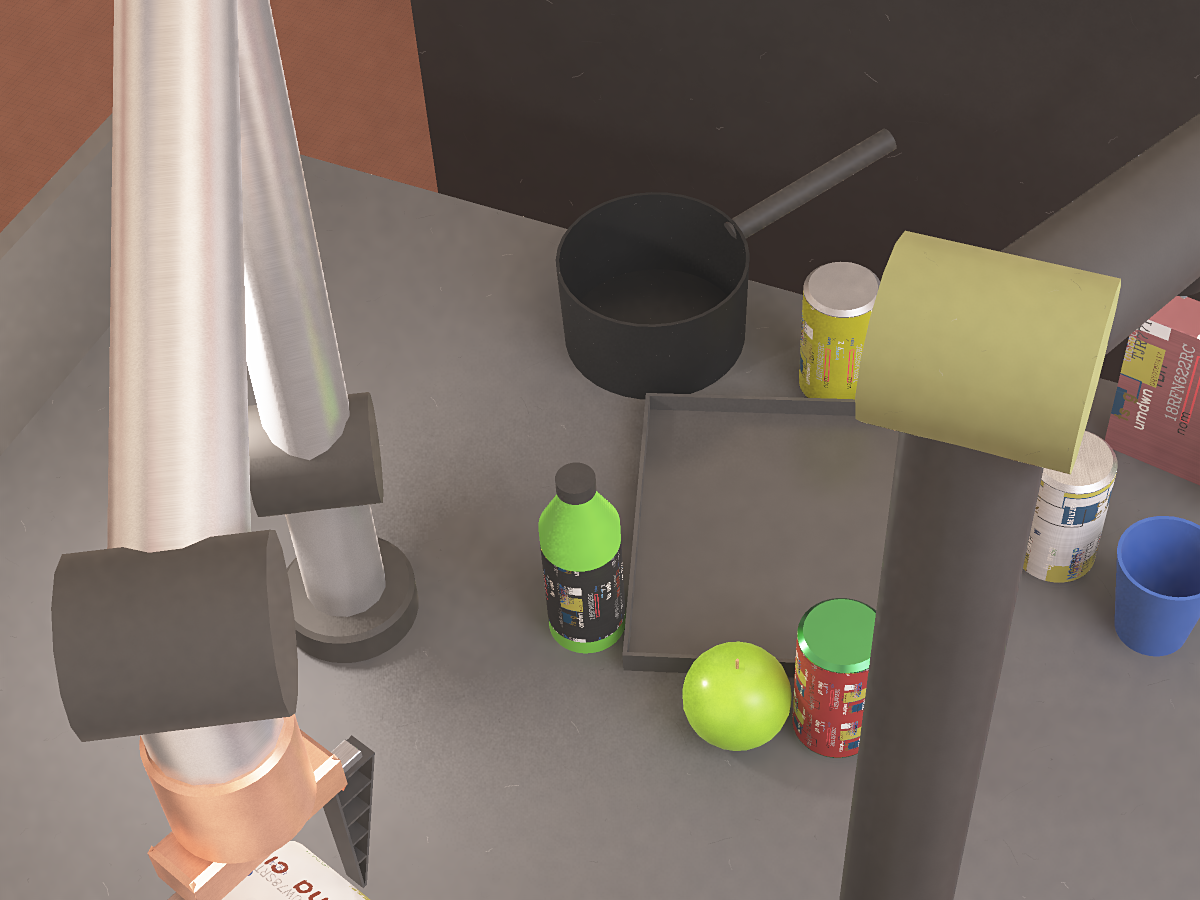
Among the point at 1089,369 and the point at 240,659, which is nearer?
the point at 1089,369

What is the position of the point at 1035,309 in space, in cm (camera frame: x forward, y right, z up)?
(67.4, 15.3, 4.9)

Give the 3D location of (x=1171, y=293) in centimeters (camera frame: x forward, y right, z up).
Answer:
(77.1, 22.9, 6.3)

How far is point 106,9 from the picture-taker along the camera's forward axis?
342.0 cm

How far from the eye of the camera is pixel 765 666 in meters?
1.43

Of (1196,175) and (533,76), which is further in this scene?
(533,76)

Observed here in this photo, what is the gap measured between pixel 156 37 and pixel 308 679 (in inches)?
26.95

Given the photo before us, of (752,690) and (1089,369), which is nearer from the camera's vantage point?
(1089,369)

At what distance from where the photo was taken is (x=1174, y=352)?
5.014ft

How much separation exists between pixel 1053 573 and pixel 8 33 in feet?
8.08

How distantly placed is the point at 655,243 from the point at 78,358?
540mm

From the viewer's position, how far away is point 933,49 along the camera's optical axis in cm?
194.4

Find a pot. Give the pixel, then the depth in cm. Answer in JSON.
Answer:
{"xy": [672, 281], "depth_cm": 179.4}

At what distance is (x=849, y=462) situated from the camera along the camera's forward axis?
5.390ft

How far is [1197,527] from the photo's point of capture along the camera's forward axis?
1.47 meters

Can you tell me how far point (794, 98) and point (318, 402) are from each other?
0.90m

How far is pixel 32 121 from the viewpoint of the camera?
3224 millimetres

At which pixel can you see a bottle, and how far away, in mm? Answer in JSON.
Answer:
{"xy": [582, 563], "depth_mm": 1441}

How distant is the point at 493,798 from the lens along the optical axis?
4.751 feet
